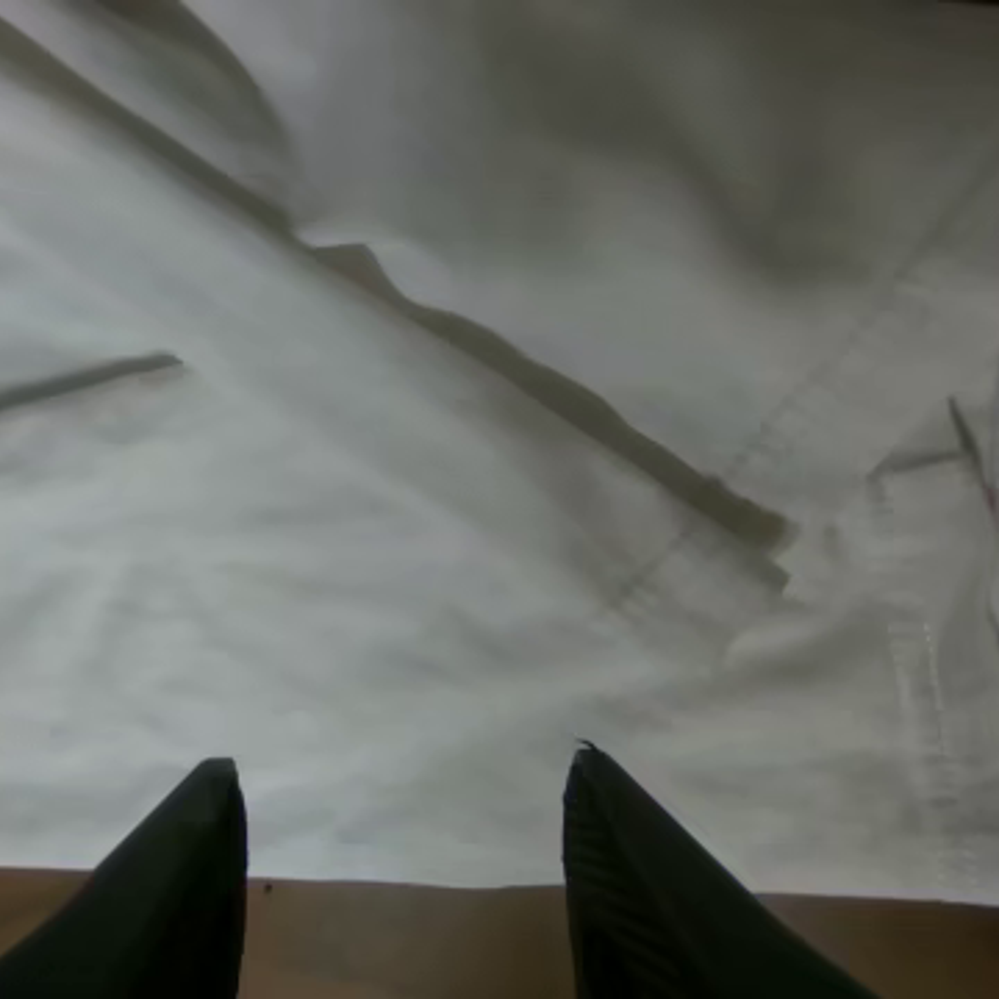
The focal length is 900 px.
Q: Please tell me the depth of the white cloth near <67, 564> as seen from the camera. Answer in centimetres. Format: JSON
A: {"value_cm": 20.3}
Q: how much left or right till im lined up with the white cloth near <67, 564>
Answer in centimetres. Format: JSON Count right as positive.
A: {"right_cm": -7.5}
